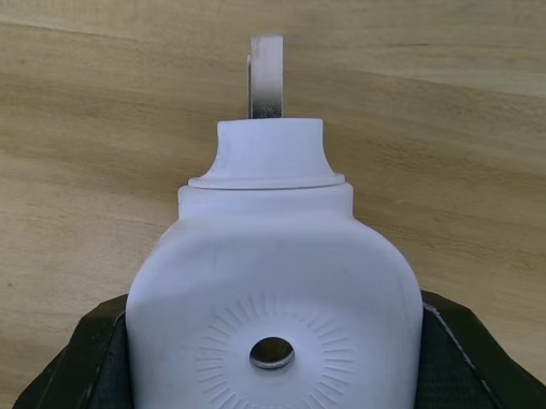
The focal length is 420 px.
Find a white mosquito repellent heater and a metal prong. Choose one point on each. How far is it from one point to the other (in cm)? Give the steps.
White mosquito repellent heater: at (275, 310), depth ≈ 7.7 cm
Metal prong: at (266, 58), depth ≈ 8.6 cm
Difference in the image plane ≈ 5.1 cm
Depth difference = 8.6 - 7.7 = 0.9 cm
Straight-line distance = √(difference in the image plane² + depth difference²) = √(5.1² + 0.9²) = 5.2 cm
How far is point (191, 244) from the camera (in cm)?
7.5
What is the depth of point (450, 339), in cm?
7.1
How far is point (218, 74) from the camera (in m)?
0.10
